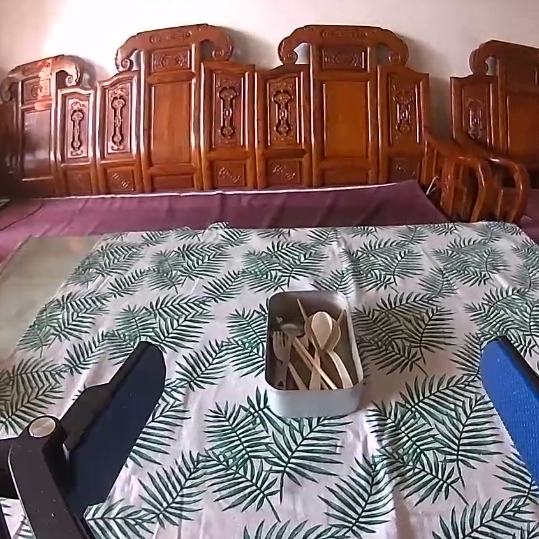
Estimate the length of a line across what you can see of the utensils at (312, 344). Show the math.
True size ≈ 10.0 cm
Edges: (271, 346), (339, 343)
Size in the image = √((339 - 271)² + (346 - 343)²) = 68 px
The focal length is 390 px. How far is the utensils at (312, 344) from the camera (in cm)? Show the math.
Distance from the camera = focal length × true size / size in the image = 390 × 10.0 / 68 = 57.4 cm
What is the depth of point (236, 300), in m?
0.69
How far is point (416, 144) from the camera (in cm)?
155.3
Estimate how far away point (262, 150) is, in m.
1.52
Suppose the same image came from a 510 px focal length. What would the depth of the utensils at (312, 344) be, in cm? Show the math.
Distance from the camera = focal length × true size / size in the image = 510 × 10.0 / 68 = 75.0 cm
